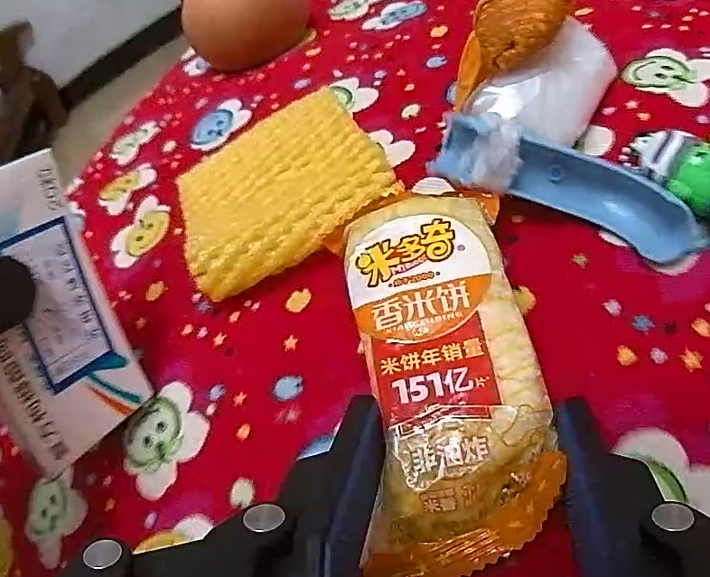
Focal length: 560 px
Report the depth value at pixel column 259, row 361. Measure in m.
0.174 metres.

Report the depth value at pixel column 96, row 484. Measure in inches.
6.7 inches.

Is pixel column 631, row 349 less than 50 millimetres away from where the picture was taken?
No.

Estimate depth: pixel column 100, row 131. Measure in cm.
189.8 centimetres.

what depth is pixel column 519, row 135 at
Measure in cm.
14.5 centimetres.

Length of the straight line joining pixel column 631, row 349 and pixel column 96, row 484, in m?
0.173 metres.

